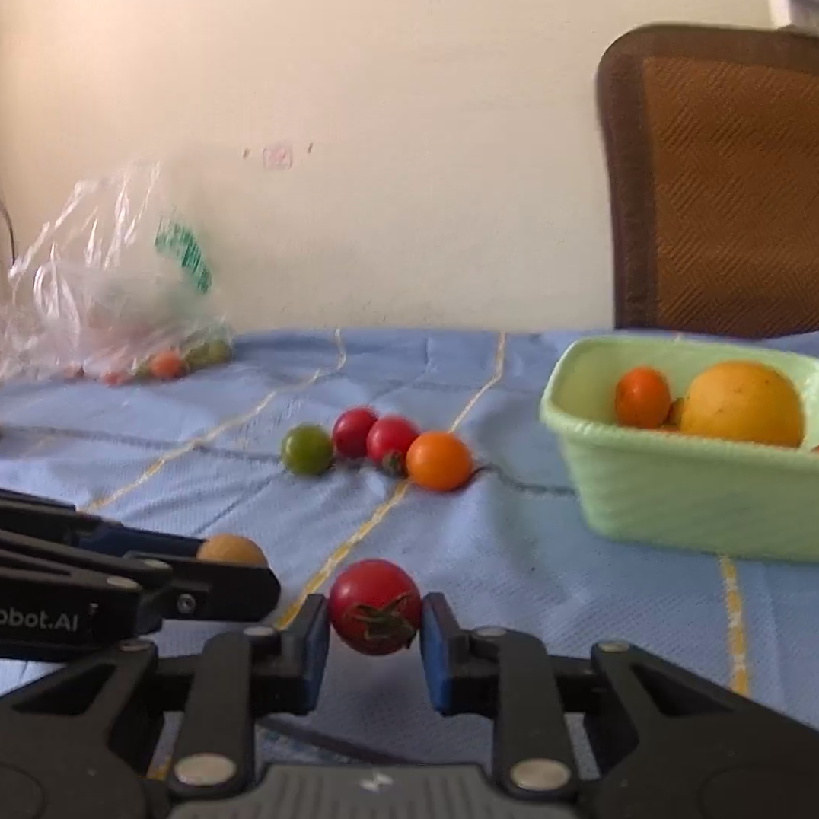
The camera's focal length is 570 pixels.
Can you confirm whether the orange tomato at (437, 460) is wider than 10 mm?
Yes.
Going by the photo, to move the large yellow fruit at (741, 402) to where the red tomato at (374, 597) is, would you go right or left?
Left.
Would getting the large yellow fruit at (741, 402) to the red tomato at (374, 597) involve moving it closer to the camera or farther from the camera?
Closer.
Taking the large yellow fruit at (741, 402) as the fixed target, in which direction, right or left, must the orange tomato at (437, 460) travel within the frame?
Right.
To end up at the orange tomato at (437, 460), does the red tomato at (374, 597) have to move farther from the camera or closer to it?
Farther.
When the large yellow fruit at (741, 402) is moved to the red tomato at (374, 597), is the motion up or down in the image?
Down.
Which way does the red tomato at (374, 597) have to go in the picture to reach the orange tomato at (437, 460)? Up or down?
Up.
